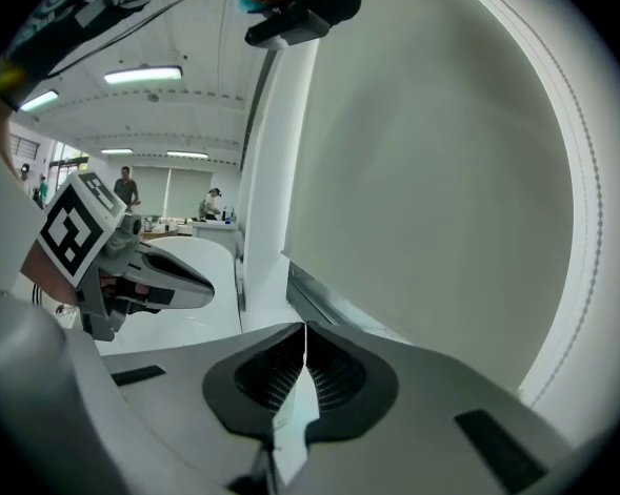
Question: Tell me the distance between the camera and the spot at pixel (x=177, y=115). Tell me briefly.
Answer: Approximately 182.8 centimetres.

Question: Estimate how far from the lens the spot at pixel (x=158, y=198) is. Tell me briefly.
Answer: 306.8 centimetres or so.

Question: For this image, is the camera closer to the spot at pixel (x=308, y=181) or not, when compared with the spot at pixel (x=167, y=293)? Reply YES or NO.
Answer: NO

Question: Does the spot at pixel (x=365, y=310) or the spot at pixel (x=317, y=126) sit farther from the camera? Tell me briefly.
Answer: Probably the spot at pixel (x=317, y=126).

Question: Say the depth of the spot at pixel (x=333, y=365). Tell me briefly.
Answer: Estimated at 7.5 centimetres.

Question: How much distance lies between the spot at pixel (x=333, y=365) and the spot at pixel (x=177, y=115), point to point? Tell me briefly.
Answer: Best guess: 386.9 centimetres.

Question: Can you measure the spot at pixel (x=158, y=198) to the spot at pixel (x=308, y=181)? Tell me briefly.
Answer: Roughly 476.6 centimetres.

